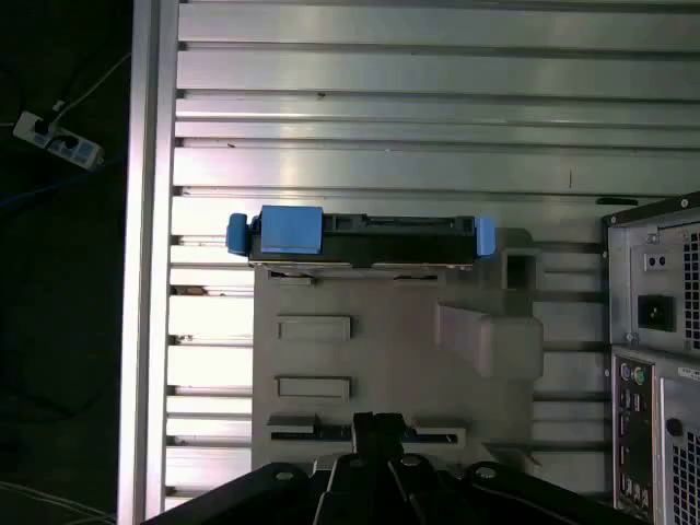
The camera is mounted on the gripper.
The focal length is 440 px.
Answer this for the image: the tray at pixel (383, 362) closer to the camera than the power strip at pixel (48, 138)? yes
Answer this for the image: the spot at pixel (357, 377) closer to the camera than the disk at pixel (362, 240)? no
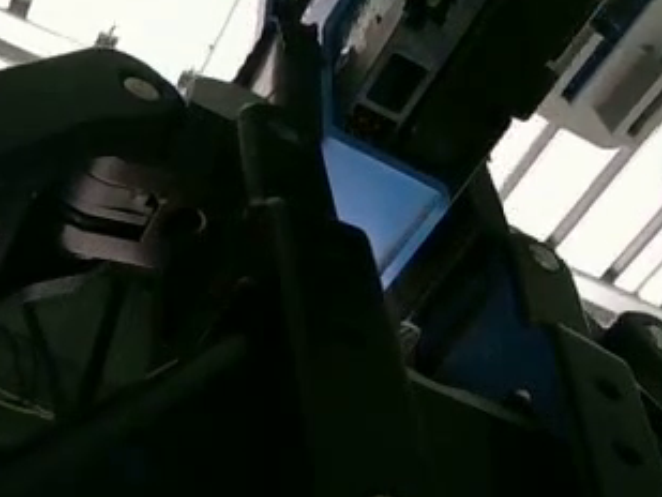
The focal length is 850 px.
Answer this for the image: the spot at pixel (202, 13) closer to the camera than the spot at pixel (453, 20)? no
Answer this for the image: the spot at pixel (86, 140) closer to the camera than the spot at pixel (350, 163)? yes
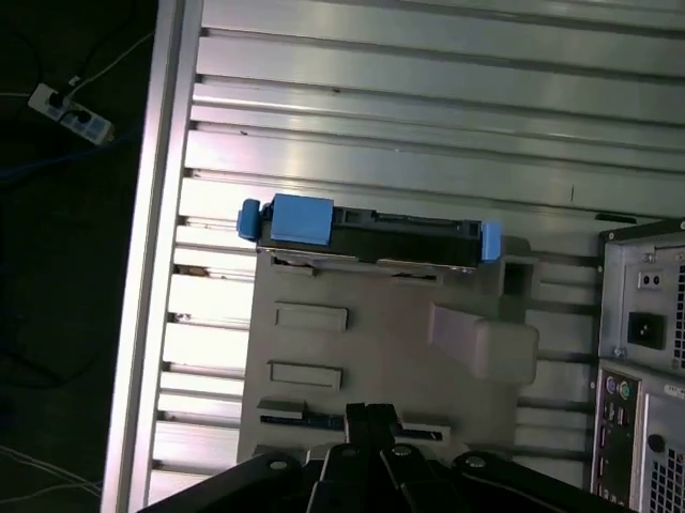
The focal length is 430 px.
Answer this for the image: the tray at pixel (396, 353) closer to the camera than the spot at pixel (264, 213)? no
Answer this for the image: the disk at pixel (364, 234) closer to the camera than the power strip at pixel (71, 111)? yes
